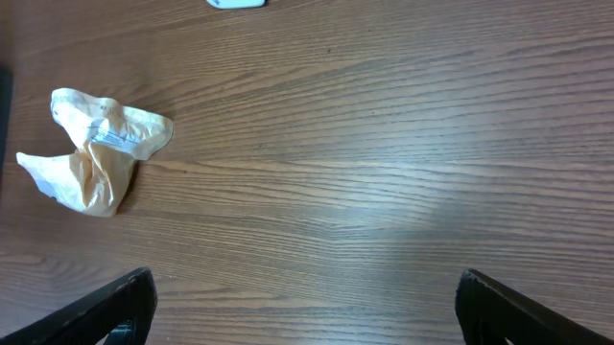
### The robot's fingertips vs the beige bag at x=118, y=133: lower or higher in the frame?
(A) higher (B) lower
(B) lower

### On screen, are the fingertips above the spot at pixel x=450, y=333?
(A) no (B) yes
(B) yes

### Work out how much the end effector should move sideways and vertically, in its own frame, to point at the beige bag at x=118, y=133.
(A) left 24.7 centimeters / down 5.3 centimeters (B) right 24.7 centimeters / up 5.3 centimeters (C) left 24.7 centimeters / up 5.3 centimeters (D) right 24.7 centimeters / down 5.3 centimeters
(A) left 24.7 centimeters / down 5.3 centimeters

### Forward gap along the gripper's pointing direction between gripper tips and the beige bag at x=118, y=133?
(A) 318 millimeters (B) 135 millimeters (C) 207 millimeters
(A) 318 millimeters

